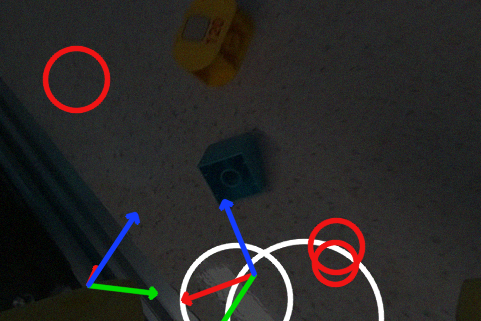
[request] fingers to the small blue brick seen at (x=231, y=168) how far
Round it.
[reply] 17 centimetres
